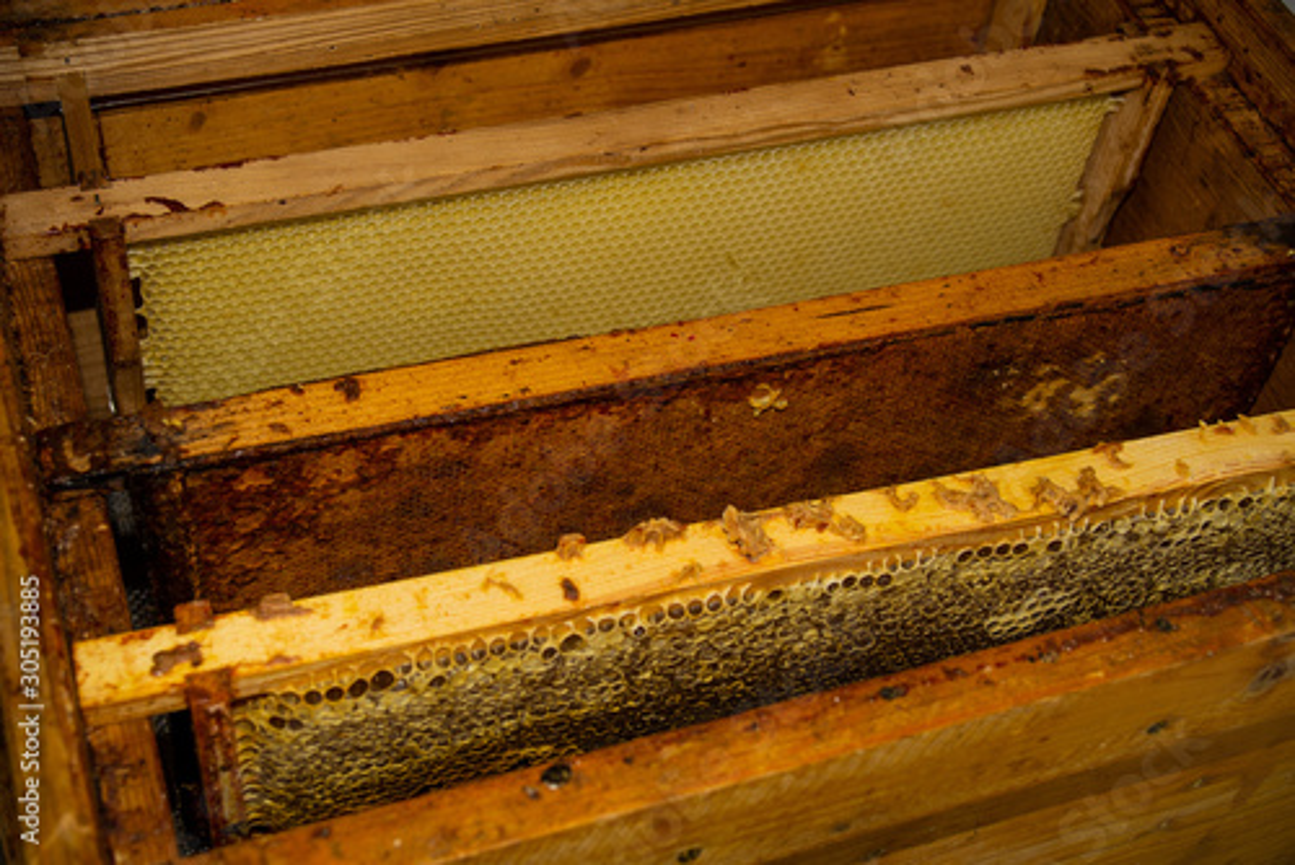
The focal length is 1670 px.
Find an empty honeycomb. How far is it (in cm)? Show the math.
Location: (604, 255)
Endpoints: (146, 340), (1078, 169)
Size in the image = sqrt((1078 - 146)**2 + (340 - 169)**2) = 948 px
Physical size ~ 39.0 cm
Depth = focal length * physical size / size in the image = 1670 * 39.0 / 948 = 68.7 cm
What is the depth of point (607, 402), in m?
0.577
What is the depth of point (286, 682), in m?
0.488
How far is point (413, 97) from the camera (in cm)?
72.9
